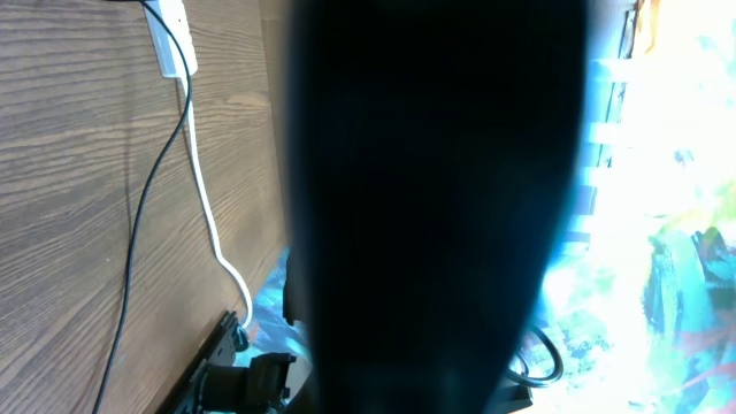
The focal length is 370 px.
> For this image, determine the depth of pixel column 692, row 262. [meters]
1.052
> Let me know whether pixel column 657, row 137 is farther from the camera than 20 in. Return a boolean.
True
